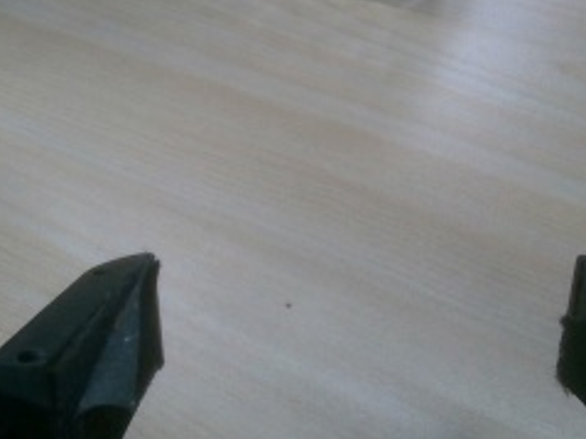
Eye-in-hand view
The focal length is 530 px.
**Check: the point at (50,413) nearer than 9.4 cm to camera?**
yes

**Guess how far the point at (516,305) is from the lens.**
Its depth is about 14.5 cm.

**Identify the one closer to the camera: the point at (99,337) or the point at (52,69).**
Closer: the point at (99,337)

**In this picture, how far from the camera is the point at (226,148)?**
That's 18.1 cm.

